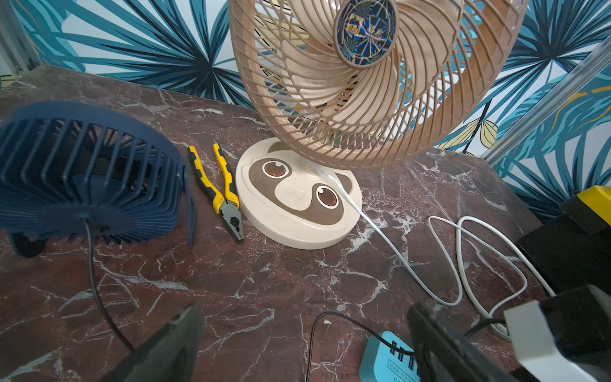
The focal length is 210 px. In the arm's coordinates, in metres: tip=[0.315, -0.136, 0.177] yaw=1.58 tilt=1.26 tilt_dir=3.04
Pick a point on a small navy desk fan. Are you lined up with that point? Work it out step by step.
Small navy desk fan: at (87, 165)
Where the gripper would land if lowered straight down: (249, 365)
Offset right in the image ≈ -0.151 m
Offset up in the image ≈ 0.090 m
Image right, in the arm's axes = (cos(yaw), sin(yaw)) = (cos(1.58), sin(1.58)) = (-0.009, 1.000)
Image up, in the arm's axes = (-sin(yaw), cos(yaw)) = (-1.000, -0.009)
Move = offset right * image right + offset up * image up = -0.151 * (-0.009, 1.000) + 0.090 * (-1.000, -0.009) = (-0.089, -0.152) m
Target = tip + move = (0.315, -0.136) + (-0.089, -0.152) = (0.226, -0.288) m
Length of the move = sqrt((-0.089)^2 + (-0.152)^2) = 0.176 m
Lined up (within 0.02 m)? 0.176 >= 0.02, so no
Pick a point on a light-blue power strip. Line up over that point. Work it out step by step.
Light-blue power strip: at (385, 365)
Where the gripper would land if lowered straight down: (249, 365)
Offset right in the image ≈ 0.132 m
Offset up in the image ≈ 0.002 m
Image right, in the arm's axes = (cos(yaw), sin(yaw)) = (cos(1.58), sin(1.58)) = (-0.009, 1.000)
Image up, in the arm's axes = (-sin(yaw), cos(yaw)) = (-1.000, -0.009)
Move = offset right * image right + offset up * image up = 0.132 * (-0.009, 1.000) + 0.002 * (-1.000, -0.009) = (-0.003, 0.132) m
Target = tip + move = (0.315, -0.136) + (-0.003, 0.132) = (0.312, -0.004) m
Length of the move = sqrt((-0.003)^2 + 0.132^2) = 0.132 m
Already lined up (within 0.02 m)? 0.132 >= 0.02, so no
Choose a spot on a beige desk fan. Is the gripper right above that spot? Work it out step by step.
Beige desk fan: at (408, 53)
Where the gripper would land if lowered straight down: (249, 365)
Offset right in the image ≈ 0.074 m
Offset up in the image ≈ 0.186 m
Image right, in the arm's axes = (cos(yaw), sin(yaw)) = (cos(1.58), sin(1.58)) = (-0.009, 1.000)
Image up, in the arm's axes = (-sin(yaw), cos(yaw)) = (-1.000, -0.009)
Move = offset right * image right + offset up * image up = 0.074 * (-0.009, 1.000) + 0.186 * (-1.000, -0.009) = (-0.187, 0.072) m
Target = tip + move = (0.315, -0.136) + (-0.187, 0.072) = (0.128, -0.064) m
Length of the move = sqrt((-0.187)^2 + 0.072^2) = 0.200 m
Lined up (within 0.02 m)? 0.200 >= 0.02, so no
